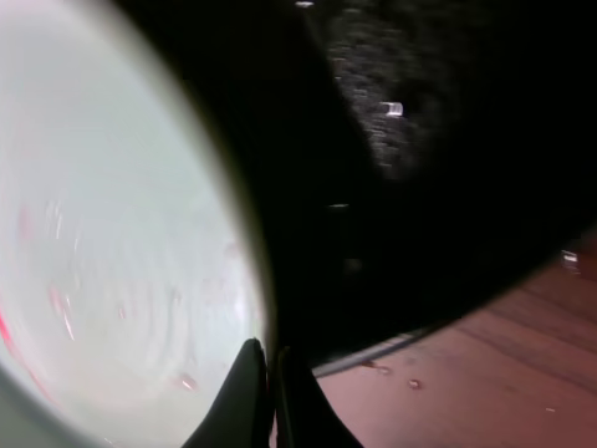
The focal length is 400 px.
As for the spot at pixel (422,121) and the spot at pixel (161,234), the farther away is the spot at pixel (161,234).
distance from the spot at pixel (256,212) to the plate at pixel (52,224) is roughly 7.8 cm
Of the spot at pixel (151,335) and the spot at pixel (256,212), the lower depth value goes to the spot at pixel (256,212).
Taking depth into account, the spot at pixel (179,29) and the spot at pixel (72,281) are 9.7 cm apart.
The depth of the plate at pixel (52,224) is 13.5 cm.
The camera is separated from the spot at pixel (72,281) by 14.1 cm.
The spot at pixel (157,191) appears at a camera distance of 11.6 cm.
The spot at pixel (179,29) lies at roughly 10.0 cm from the camera.
